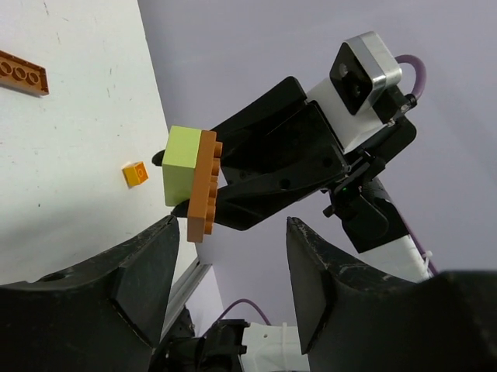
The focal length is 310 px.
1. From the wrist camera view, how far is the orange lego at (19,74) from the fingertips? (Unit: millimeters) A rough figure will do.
roughly 334mm
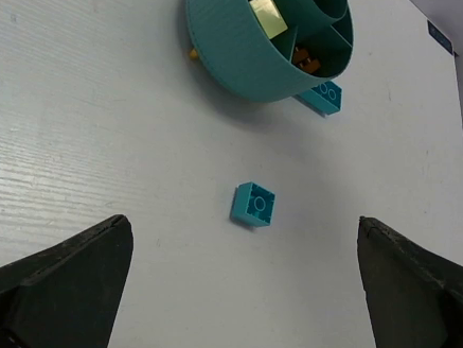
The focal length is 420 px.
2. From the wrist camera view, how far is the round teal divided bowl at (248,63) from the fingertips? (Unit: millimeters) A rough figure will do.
roughly 224mm
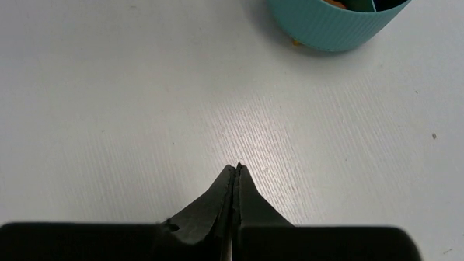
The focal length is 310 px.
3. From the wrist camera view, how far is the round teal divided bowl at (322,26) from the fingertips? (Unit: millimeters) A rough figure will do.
roughly 198mm
